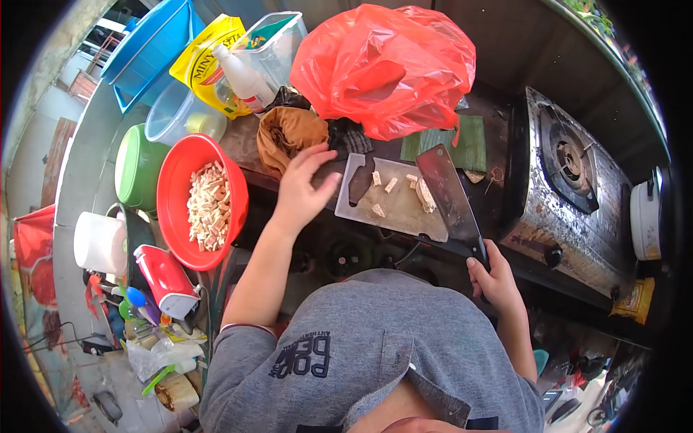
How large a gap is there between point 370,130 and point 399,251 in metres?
1.053

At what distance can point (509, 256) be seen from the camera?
36.2cm

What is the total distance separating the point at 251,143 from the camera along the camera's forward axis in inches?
21.03

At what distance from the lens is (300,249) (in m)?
1.410

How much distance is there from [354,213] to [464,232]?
0.718ft

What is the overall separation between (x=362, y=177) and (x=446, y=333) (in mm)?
345

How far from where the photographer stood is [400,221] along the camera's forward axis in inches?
16.93

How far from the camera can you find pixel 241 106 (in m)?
0.511

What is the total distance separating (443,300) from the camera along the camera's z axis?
0.234 metres

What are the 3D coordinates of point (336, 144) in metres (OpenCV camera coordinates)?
(-0.002, -0.168, 0.469)

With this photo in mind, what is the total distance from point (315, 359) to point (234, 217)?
320 millimetres

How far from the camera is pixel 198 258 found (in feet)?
1.617

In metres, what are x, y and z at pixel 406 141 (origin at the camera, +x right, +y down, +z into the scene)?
(0.150, -0.175, 0.452)

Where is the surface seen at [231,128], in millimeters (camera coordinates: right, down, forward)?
(-312, -272, 561)

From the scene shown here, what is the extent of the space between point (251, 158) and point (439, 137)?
462 mm

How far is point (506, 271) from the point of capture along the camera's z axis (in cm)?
25.6

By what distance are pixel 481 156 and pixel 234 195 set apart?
52.3cm

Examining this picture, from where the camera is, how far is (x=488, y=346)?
0.604ft
